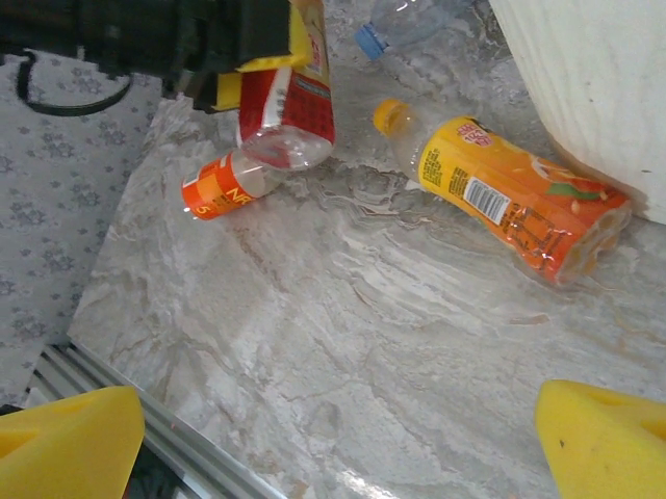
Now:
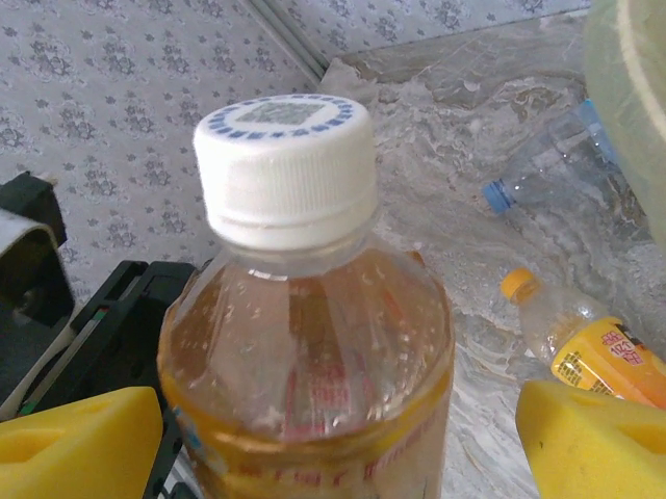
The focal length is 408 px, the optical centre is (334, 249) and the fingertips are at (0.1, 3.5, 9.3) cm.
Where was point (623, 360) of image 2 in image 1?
[475, 144]
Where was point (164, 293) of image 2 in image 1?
out of view
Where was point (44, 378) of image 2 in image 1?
out of view
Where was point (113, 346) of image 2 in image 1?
out of view
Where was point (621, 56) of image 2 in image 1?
out of view
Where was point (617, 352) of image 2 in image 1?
[470, 139]
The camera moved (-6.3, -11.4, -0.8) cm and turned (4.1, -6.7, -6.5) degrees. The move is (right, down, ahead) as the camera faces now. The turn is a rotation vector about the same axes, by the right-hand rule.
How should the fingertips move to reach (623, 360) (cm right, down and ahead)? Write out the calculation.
Same point in image 1: (475, 144)
Lens distortion: small
With the camera's turn undone = (475, 144) rotated by (-4.1, 6.7, 6.5) degrees = (538, 190)
Shift in y = 190 - 360 = -170 px
Pixels from centre = 190 - 249 = -59 px
Depth = (focal length × move down - pixels from centre × move ahead) / shift = (408 × (-11.4) - (-59) × (-0.8)) / (-170) = (-4651.2 - 47.2) / (-170) = -4698.4 / (-170) = 27.6 cm
Right of the camera ≈ 19.9 cm
Down from the camera ≈ 7.6 cm
From the fingertips = (right, down, depth) - fingertips = (19.9, 7.6, 27.6) - (0.1, 3.5, 9.3) = (19.8, 4.1, 18.3) cm
Between the fingers? no
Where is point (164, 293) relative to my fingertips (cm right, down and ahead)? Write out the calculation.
Same point in image 1: out of view, so can't triangulate
Depth ≈ 14.7 cm
Right of the camera = (x - centre x) × depth / focal length = (164 - 334) × 14.7 / 408 = -6.1 cm
Down from the camera = (y - centre y) × depth / focal length = (293 - 249) × 14.7 / 408 = 1.6 cm
From the fingertips = (right, down, depth) - fingertips = (-6.1, 1.6, 14.7) - (0.1, 3.5, 9.3) = (-6.2, -1.9, 5.4) cm
Between the fingers? no
